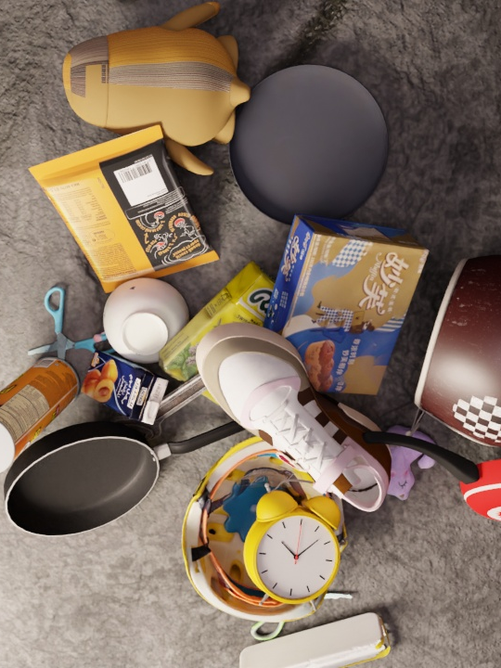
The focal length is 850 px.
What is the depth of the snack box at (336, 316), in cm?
103.5
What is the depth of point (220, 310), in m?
1.064
